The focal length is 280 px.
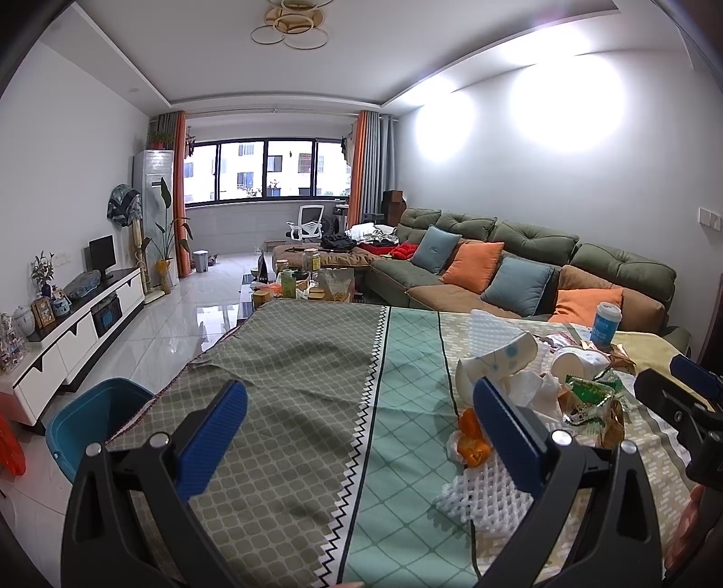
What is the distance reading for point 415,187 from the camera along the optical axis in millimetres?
3256

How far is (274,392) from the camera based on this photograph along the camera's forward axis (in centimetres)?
25.8

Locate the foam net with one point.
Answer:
[488,493]

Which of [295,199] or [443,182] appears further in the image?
[295,199]

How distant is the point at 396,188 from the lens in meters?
3.701

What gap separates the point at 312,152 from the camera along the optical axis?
14.484 feet

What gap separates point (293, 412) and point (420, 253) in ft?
7.327

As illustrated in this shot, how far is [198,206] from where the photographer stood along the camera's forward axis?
381.9 centimetres

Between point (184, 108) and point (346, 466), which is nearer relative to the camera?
point (346, 466)

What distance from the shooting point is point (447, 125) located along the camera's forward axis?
2536 mm

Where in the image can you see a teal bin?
(91, 421)

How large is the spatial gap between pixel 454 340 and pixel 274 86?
3382 millimetres

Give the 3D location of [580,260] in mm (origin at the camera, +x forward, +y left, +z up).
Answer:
(1224, -1247, 231)

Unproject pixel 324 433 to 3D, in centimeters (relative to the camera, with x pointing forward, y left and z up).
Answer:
(21.6, 3.3, -11.3)

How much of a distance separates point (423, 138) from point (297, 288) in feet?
9.188

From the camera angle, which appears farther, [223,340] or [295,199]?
[295,199]

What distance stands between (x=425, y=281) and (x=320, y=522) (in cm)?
187.6

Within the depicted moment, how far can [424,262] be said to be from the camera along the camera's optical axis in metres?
2.256

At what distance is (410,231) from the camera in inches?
110.09
